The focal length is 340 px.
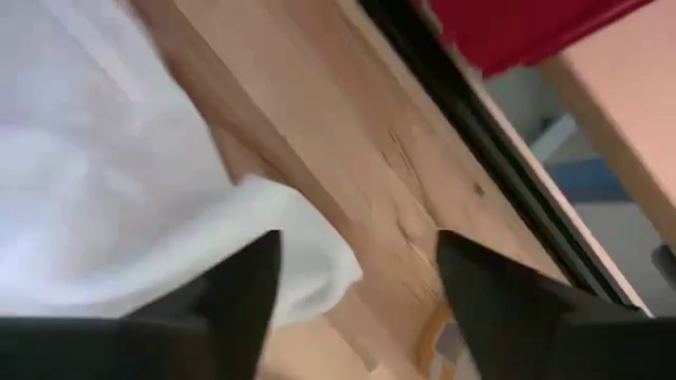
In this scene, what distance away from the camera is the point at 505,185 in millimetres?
255

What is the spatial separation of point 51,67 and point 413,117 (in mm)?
239

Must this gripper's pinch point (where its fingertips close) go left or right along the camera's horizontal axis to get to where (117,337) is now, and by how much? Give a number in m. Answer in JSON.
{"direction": "left", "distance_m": 0.032}

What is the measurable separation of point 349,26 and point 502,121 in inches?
5.16

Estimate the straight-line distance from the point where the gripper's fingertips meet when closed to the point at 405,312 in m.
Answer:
0.152

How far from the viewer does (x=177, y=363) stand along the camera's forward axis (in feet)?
0.145

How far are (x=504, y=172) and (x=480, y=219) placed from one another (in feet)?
0.126

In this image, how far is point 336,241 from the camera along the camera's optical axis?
0.763 feet

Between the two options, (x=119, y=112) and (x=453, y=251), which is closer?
(x=453, y=251)

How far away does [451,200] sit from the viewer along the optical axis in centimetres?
25.2

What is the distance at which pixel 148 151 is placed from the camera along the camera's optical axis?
0.718 ft

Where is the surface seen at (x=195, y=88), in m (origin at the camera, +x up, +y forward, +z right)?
(0.069, 0.227, -0.094)

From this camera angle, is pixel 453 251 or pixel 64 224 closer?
pixel 453 251

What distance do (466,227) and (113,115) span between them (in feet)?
0.828

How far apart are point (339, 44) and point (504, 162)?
0.147m

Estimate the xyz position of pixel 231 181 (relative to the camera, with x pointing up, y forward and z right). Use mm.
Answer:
(7, 227, -70)

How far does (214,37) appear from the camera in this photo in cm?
23.1

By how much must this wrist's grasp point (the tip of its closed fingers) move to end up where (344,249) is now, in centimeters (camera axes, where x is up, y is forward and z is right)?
(-2.1, 12.3, -0.5)

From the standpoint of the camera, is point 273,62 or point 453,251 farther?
point 273,62

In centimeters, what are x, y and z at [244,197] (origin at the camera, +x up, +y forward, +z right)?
(-0.4, 22.6, -6.1)

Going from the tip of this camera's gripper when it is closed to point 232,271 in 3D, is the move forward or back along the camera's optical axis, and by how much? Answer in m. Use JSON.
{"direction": "back", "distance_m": 0.034}

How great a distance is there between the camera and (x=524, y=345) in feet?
0.210

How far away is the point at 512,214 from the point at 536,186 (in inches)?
1.05

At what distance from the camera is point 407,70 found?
251mm

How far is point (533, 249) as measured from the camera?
261 mm
